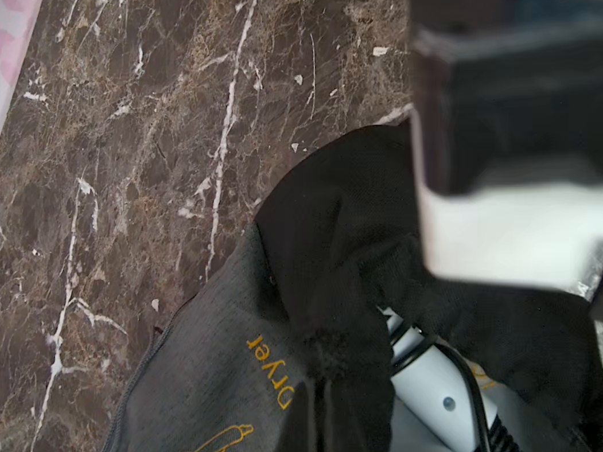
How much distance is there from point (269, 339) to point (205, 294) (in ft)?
0.180

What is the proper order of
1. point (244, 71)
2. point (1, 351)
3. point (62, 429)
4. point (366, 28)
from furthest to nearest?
point (1, 351), point (62, 429), point (244, 71), point (366, 28)

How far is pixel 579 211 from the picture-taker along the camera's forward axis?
52mm

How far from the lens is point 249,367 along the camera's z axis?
0.258m

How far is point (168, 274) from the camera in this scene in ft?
1.191

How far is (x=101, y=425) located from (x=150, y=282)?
140 mm

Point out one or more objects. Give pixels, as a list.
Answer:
- open black pouch [333, 218]

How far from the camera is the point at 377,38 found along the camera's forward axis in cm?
28.0

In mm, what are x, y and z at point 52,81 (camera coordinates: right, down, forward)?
(-274, -151, 423)

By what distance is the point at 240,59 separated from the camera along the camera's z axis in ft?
1.074

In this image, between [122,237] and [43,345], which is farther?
[43,345]

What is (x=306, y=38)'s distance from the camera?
30.3cm

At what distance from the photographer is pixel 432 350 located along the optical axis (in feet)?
0.657

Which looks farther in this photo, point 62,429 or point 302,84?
point 62,429

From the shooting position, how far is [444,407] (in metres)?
0.198

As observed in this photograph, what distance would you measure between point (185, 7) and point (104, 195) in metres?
0.190

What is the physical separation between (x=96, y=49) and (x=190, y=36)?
0.121 m

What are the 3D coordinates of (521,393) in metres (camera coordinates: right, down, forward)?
(0.086, 0.061, 0.156)
